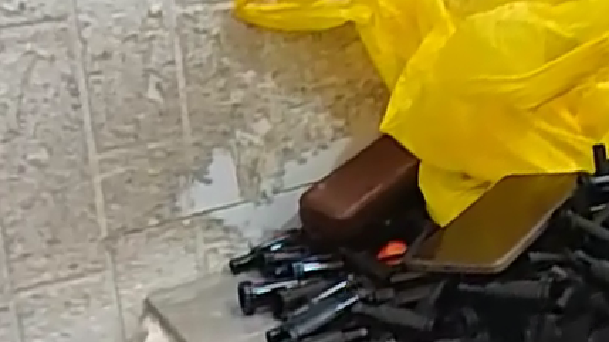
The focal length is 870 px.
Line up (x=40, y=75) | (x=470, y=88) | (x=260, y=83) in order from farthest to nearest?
(x=260, y=83) → (x=40, y=75) → (x=470, y=88)

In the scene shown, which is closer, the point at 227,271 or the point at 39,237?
the point at 39,237

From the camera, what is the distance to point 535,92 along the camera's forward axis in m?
0.532

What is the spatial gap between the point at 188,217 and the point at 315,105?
0.490ft

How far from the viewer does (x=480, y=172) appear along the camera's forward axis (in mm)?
745

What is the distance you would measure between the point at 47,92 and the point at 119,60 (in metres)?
0.060

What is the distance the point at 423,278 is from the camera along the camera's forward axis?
640 millimetres

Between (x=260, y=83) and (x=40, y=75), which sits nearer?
(x=40, y=75)

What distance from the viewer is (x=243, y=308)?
2.239 ft

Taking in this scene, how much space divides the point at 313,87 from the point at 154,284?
0.219 metres

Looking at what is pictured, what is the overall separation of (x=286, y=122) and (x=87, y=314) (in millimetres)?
230

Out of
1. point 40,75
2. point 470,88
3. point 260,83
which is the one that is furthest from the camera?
point 260,83

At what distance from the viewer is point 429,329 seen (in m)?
0.580

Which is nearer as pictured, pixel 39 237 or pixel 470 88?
pixel 470 88

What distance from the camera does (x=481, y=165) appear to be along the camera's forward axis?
2.424 ft

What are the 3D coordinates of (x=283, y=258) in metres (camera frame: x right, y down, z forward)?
(-0.018, 0.075, 0.741)

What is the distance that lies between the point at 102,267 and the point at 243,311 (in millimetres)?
125

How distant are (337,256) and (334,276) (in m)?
0.027

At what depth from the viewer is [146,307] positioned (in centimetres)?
73.6

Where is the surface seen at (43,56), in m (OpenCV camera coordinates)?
(-0.195, -0.086, 0.661)

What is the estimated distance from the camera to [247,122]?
74.5 cm

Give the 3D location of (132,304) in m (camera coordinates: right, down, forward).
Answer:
(-0.144, 0.112, 0.738)

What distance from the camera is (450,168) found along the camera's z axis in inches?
29.12
